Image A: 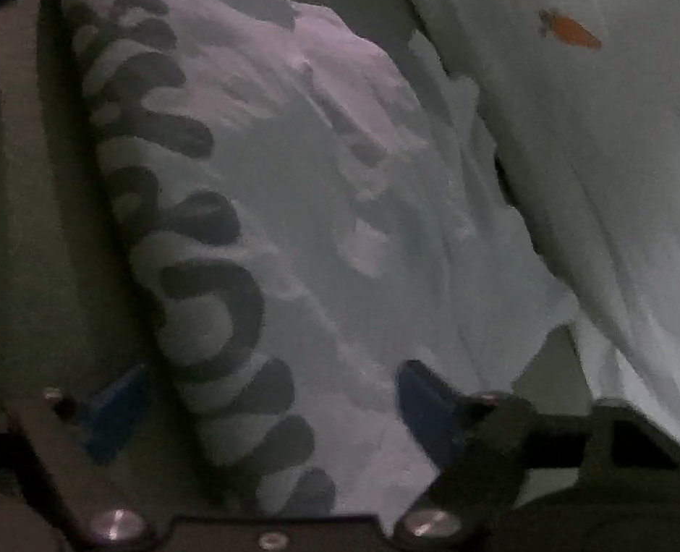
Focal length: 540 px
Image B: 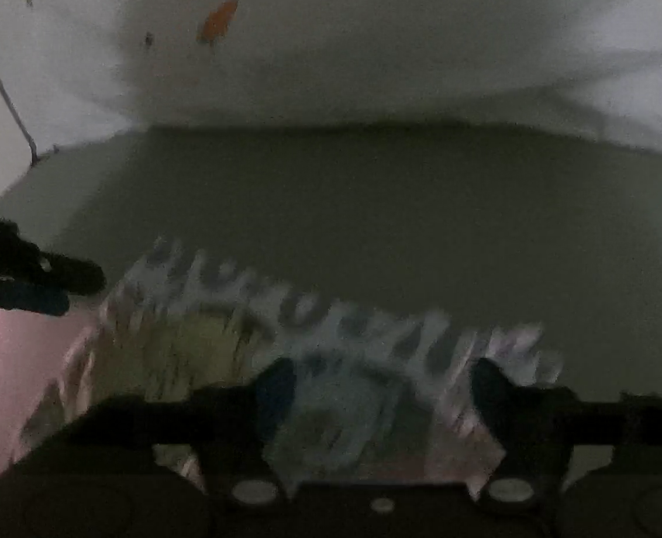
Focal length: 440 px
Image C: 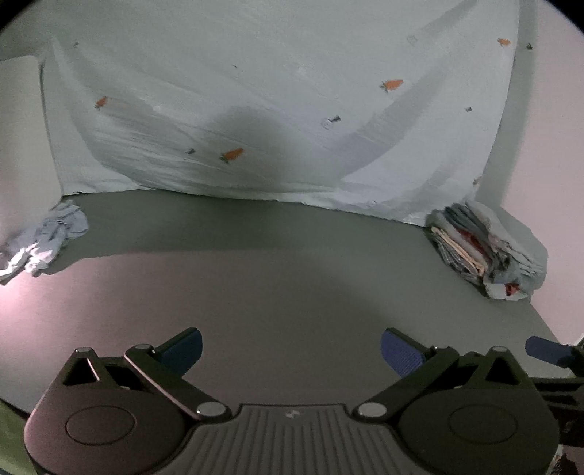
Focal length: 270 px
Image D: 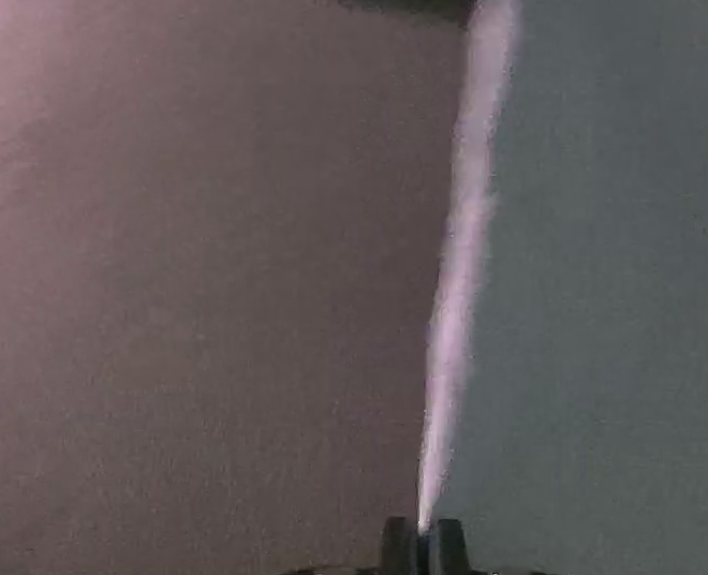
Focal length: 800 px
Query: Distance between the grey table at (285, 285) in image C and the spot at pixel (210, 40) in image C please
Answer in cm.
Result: The segment joining the grey table at (285, 285) in image C and the spot at pixel (210, 40) in image C has a length of 69.8 cm.
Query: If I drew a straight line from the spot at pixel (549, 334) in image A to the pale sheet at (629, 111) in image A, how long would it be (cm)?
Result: As the crow flies, the spot at pixel (549, 334) in image A to the pale sheet at (629, 111) in image A is 21.2 cm.
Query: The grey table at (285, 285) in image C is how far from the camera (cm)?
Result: The grey table at (285, 285) in image C sits 53.9 cm from the camera.
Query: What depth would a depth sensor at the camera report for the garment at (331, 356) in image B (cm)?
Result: Judging by eye, the garment at (331, 356) in image B is 25.0 cm from the camera.
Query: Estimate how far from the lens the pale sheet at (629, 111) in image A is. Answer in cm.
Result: The z-distance from the camera to the pale sheet at (629, 111) in image A is 41.6 cm.
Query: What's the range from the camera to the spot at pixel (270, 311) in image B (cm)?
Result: The spot at pixel (270, 311) in image B has a depth from the camera of 28.5 cm.
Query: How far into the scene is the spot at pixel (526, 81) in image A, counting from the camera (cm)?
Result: The camera's distance to the spot at pixel (526, 81) in image A comes out to 46.9 cm.
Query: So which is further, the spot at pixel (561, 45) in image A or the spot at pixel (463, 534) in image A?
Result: Of the two, the spot at pixel (561, 45) in image A and the spot at pixel (463, 534) in image A, the farther is the spot at pixel (561, 45) in image A.
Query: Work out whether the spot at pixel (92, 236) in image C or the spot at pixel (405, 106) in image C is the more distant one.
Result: Of the pair the spot at pixel (92, 236) in image C and the spot at pixel (405, 106) in image C, the one farther out is the spot at pixel (405, 106) in image C.
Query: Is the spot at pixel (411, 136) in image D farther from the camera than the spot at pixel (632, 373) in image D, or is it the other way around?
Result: Comparing how far the spot at pixel (411, 136) in image D and the spot at pixel (632, 373) in image D are from the camera, the farther is the spot at pixel (411, 136) in image D.
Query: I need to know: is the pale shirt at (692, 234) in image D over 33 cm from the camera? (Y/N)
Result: N
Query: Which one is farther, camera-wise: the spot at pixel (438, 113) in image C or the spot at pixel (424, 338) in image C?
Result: Ranking the spot at pixel (438, 113) in image C and the spot at pixel (424, 338) in image C by depth, the farther comes out as the spot at pixel (438, 113) in image C.
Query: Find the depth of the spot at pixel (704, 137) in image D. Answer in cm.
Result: Looking through the camera, the spot at pixel (704, 137) in image D is about 28.7 cm away.
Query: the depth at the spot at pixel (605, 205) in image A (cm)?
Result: The camera's distance to the spot at pixel (605, 205) in image A comes out to 44.0 cm.
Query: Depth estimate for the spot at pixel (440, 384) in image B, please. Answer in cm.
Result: From the lens, the spot at pixel (440, 384) in image B is about 21.8 cm away.
